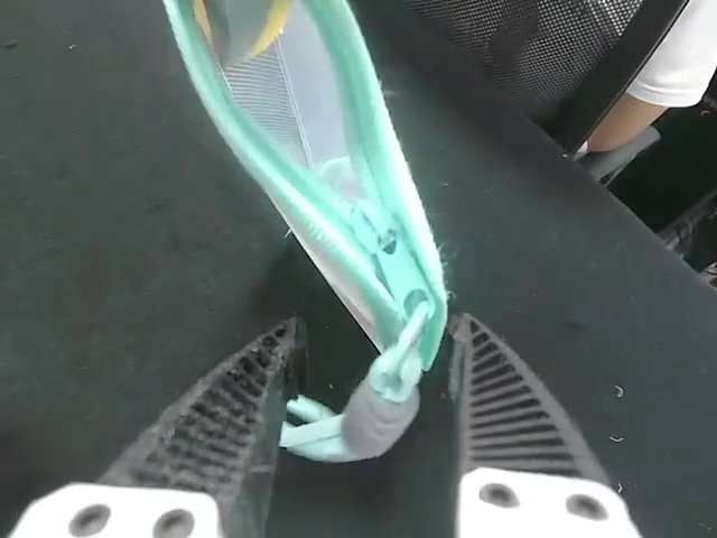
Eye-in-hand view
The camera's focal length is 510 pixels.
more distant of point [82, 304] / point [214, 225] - point [214, 225]
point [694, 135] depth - 1546 mm
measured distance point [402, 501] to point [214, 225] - 188 mm
